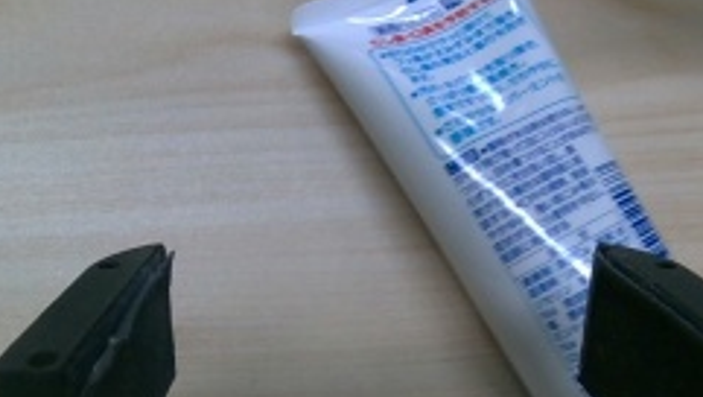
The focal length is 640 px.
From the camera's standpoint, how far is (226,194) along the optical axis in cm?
14.8

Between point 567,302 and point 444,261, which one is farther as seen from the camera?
point 444,261

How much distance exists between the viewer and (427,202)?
143mm

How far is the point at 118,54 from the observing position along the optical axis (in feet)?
0.487

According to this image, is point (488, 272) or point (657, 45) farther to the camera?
point (657, 45)

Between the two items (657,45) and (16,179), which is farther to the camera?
(657,45)

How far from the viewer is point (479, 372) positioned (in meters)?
0.154

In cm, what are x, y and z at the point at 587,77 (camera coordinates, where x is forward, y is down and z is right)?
(17.8, -3.3, 6.4)

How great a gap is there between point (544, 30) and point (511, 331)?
7.5 cm

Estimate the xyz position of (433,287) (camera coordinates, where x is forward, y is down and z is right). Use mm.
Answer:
(156, 22, 20)

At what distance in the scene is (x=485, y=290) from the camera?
139mm

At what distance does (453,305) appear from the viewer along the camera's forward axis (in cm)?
15.6

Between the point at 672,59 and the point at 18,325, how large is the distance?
0.184 meters

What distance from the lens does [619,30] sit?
0.604 ft

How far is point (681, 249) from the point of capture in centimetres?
17.5

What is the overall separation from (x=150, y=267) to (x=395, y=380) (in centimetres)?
8.0

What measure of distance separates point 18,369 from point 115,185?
86 millimetres

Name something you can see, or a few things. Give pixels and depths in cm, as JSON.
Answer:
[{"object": "tube", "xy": [503, 170], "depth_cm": 13.7}]
